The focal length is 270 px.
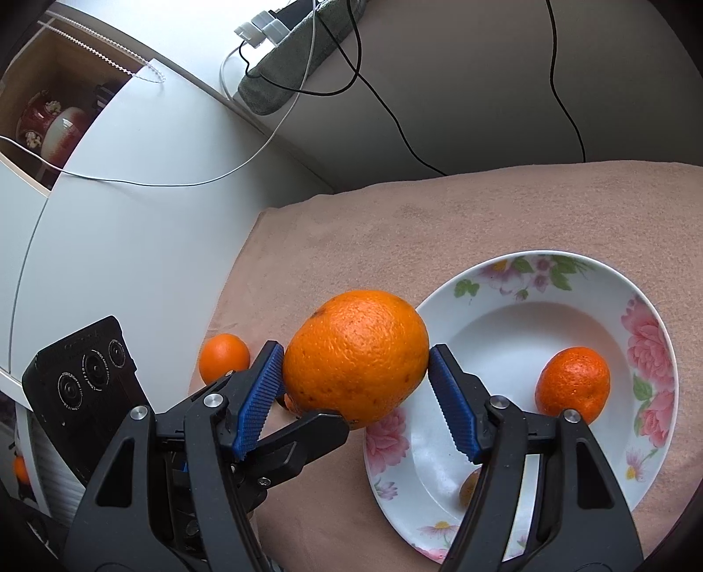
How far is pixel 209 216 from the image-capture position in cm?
41.4

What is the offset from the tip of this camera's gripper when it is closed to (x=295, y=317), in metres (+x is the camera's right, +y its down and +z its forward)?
(-0.064, 0.006, 0.159)

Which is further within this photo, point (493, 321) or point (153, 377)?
point (153, 377)

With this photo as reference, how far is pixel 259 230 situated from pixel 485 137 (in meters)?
0.386

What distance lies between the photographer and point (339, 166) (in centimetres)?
49.3

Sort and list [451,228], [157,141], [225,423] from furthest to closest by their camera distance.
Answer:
[157,141] → [451,228] → [225,423]

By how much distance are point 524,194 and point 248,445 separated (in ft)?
0.729

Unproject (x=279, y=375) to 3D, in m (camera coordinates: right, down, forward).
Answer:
(-0.032, 0.042, 0.108)

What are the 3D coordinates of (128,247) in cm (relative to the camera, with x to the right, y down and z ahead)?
(-35.0, -4.7, 31.4)

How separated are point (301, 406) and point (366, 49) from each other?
347 millimetres

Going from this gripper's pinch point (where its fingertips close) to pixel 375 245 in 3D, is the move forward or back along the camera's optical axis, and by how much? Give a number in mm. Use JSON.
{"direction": "forward", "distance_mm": 120}

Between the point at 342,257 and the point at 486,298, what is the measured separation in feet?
0.528

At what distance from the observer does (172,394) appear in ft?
1.203

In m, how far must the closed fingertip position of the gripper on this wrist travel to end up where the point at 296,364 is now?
0.037

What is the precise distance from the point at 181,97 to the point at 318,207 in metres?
0.351

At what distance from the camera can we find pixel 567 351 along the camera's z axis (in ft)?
0.301

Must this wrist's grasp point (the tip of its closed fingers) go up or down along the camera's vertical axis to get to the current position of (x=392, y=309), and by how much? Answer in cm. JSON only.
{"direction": "up", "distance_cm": 2.4}

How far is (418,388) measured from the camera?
0.493ft

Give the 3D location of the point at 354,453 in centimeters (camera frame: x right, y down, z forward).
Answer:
(0.1, 13.1, 17.2)

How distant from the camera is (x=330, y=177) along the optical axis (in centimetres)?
54.5

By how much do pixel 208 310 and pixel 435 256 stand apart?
394mm

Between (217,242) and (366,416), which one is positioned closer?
(366,416)

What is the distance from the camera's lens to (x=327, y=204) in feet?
1.098

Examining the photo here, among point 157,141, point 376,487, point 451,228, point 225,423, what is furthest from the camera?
point 157,141

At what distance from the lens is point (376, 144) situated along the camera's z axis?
393 millimetres

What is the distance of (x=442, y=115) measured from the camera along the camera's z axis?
288 mm

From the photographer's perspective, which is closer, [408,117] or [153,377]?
[408,117]
